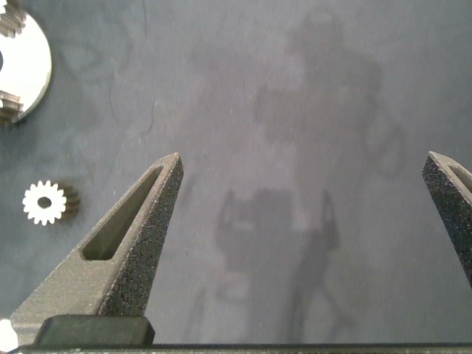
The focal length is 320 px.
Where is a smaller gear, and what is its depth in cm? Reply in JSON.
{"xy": [51, 200], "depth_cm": 32.5}
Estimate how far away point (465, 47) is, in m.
0.35
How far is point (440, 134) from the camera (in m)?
0.35
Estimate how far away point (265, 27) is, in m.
0.35
